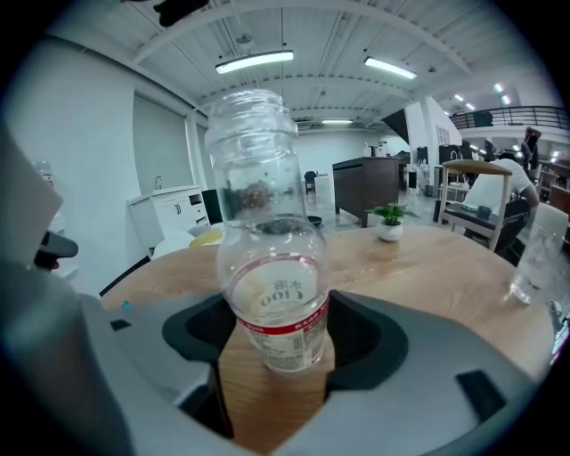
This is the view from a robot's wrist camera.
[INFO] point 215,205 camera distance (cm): 246.1
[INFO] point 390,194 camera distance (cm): 116.6
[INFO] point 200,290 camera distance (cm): 21.0
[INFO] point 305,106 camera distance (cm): 335.4
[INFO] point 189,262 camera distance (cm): 31.3
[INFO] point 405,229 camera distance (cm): 30.5
